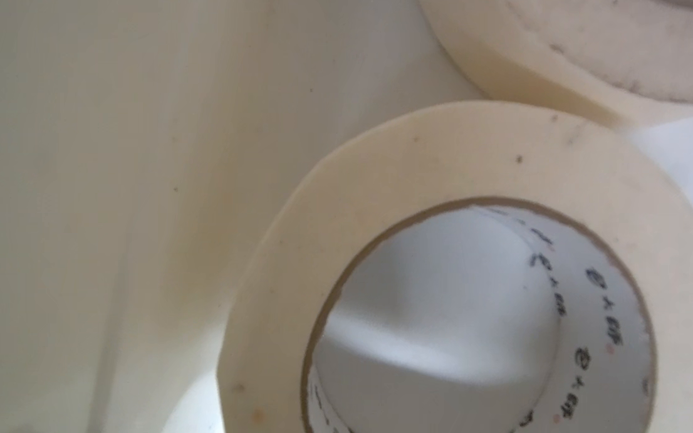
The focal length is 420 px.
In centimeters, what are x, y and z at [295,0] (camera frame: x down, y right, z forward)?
(-5.3, -1.4, 11.8)

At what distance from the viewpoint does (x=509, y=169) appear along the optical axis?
0.290 feet

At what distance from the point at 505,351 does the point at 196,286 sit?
9.5 cm

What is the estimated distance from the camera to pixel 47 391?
12.1cm

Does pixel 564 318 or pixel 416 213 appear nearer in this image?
pixel 416 213

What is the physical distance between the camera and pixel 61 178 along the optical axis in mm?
119

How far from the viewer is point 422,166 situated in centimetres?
8.7

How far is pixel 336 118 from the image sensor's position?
4.76 inches

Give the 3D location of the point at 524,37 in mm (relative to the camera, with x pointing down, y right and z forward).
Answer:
(-33, 36, 90)

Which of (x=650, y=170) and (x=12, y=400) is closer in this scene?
(x=650, y=170)

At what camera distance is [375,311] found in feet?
0.41

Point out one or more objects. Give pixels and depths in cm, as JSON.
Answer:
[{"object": "art tape", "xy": [609, 348], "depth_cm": 10.5}]

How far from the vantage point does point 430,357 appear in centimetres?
12.5

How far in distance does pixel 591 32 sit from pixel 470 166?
0.03 metres

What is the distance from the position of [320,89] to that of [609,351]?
9.9 centimetres

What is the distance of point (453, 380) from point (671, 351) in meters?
0.06

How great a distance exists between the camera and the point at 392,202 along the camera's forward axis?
87mm
